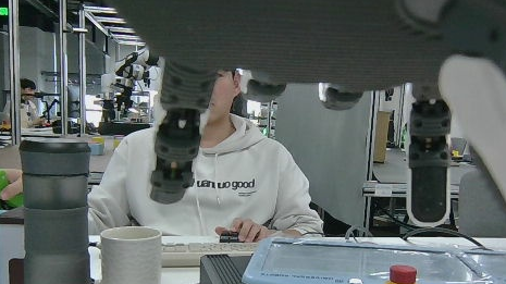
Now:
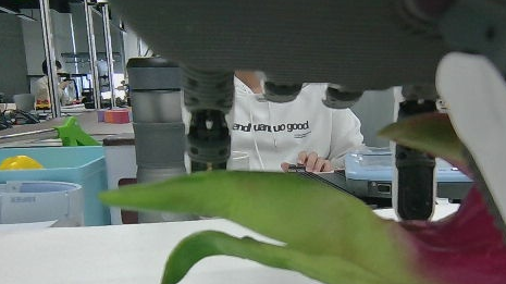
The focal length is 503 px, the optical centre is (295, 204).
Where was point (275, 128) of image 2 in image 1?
[220, 185]
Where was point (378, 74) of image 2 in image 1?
on the gripper
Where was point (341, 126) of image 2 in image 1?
[288, 187]
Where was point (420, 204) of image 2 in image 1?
moved
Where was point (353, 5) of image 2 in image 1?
on the gripper
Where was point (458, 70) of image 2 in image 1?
on the gripper
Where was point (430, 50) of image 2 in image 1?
on the gripper
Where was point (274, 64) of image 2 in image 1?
on the gripper
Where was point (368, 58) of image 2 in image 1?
on the gripper
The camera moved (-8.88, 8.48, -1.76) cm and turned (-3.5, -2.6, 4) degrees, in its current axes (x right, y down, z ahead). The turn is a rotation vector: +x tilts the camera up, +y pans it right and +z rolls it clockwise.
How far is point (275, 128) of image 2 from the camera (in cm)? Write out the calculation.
In image 1: (220, 185)
Lens distortion: small
Corrected for the turn = (220, 185) rotated by (3.5, 2.6, -4) degrees = (241, 159)
Disparity in x = 241 - 275 = -34 px
Pixels from centre = 241 - 295 = -54 px
Depth = (focal length * move right - pixels from centre * move ahead) / disparity = (503 * (-8.88) - (-54) * (-1.76)) / (-34) = (-4466.64 - 95.04) / (-34) = -4561.68 / (-34) = 134.2 cm
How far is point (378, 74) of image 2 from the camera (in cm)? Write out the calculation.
In image 1: it moves with the camera, so can't triangulate
Depth ≈ 9.9 cm
